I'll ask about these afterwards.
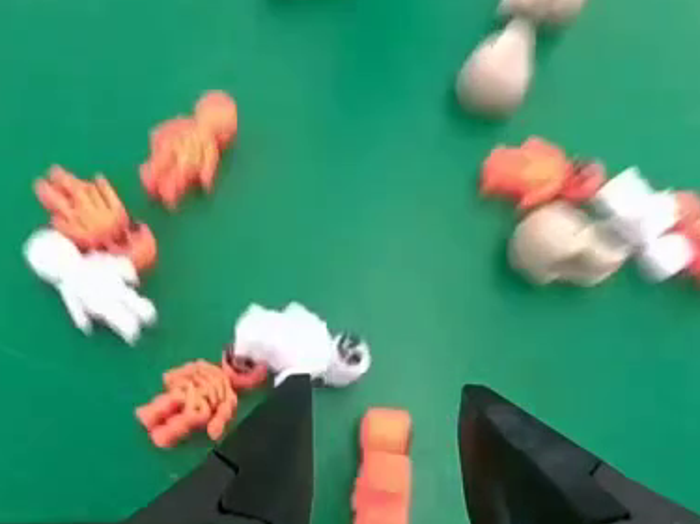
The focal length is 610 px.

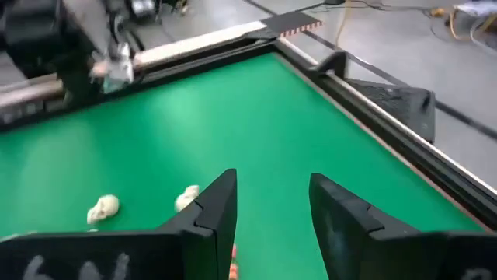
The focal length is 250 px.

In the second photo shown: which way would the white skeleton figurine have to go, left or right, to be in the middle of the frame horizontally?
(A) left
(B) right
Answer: B
